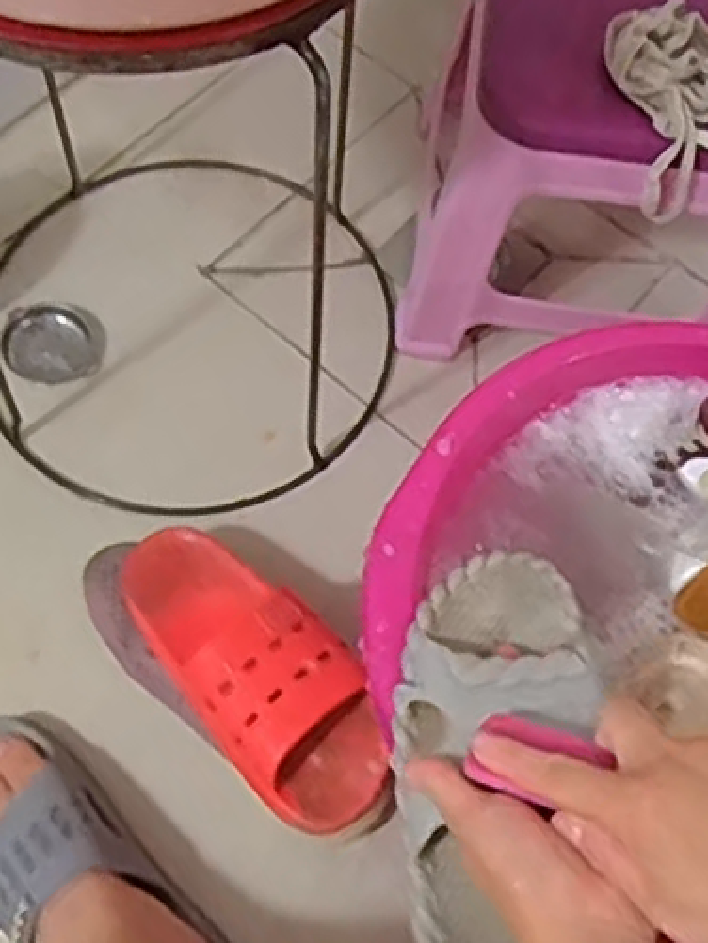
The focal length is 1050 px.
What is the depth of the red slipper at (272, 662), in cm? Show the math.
Opposite edges: (157, 532), (372, 816)
Actual size across the line of sight ≈ 22.8 cm
Size in the image = √((372 - 157)² + (816 - 532)²) = 356 px
Depth = focal length · actual size / size in the image = 1050 · 22.8 / 356 = 67.2 cm
